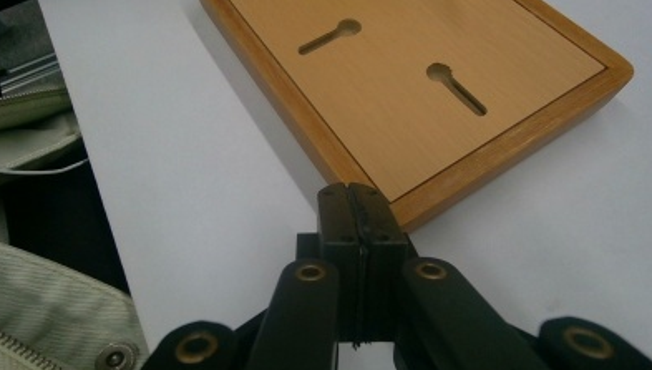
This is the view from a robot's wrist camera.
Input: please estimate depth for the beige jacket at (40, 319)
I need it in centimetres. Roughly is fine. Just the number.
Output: 17
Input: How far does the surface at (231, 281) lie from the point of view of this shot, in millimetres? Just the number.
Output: 136
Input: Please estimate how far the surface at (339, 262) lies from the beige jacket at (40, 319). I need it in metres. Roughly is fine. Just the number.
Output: 0.17
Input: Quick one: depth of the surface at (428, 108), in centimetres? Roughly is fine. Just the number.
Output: 15
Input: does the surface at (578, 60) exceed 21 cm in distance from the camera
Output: no
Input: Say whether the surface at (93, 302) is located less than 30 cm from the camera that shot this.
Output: yes
